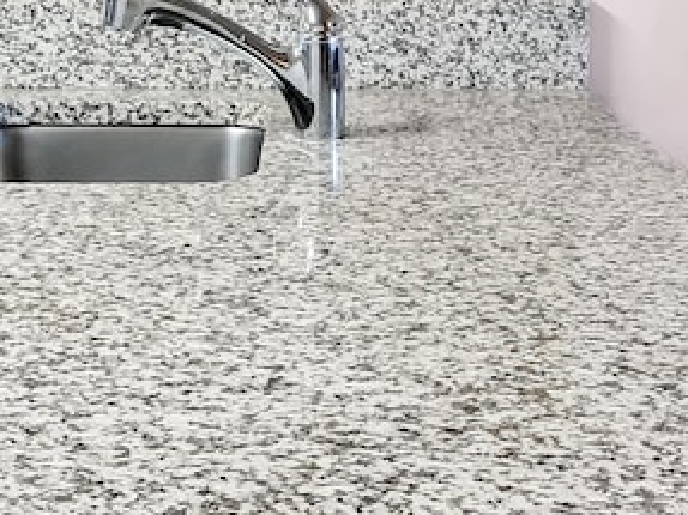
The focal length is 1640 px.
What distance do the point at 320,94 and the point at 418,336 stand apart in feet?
2.70

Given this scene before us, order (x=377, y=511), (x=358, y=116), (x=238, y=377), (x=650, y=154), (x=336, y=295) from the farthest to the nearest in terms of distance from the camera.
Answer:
(x=358, y=116), (x=650, y=154), (x=336, y=295), (x=238, y=377), (x=377, y=511)

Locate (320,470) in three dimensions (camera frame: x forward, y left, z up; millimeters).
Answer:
(600, 9, -77)

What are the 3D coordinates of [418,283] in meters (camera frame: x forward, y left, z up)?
(0.93, -0.04, -0.01)

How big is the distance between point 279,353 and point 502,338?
0.11 m

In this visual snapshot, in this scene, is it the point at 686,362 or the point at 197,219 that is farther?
the point at 197,219

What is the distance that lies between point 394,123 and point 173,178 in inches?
10.4

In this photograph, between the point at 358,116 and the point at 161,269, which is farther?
the point at 358,116

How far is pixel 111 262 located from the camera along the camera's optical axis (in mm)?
985

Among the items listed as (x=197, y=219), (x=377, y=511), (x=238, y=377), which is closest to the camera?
(x=377, y=511)

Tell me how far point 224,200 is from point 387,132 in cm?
42

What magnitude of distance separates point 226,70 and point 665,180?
2.58 ft

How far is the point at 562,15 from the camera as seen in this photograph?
6.48 ft

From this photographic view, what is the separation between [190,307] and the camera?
86cm

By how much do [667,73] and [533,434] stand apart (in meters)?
1.41

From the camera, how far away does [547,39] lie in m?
1.98

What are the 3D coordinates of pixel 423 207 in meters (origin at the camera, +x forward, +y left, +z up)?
(1.19, -0.06, 0.04)

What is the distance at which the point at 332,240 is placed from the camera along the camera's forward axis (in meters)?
1.06

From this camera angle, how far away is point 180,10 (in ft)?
5.22

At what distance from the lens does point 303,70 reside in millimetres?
1620

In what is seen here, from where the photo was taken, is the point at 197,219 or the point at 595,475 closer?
the point at 595,475

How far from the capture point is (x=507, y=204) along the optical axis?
3.93 ft

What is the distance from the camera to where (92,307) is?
0.86 meters
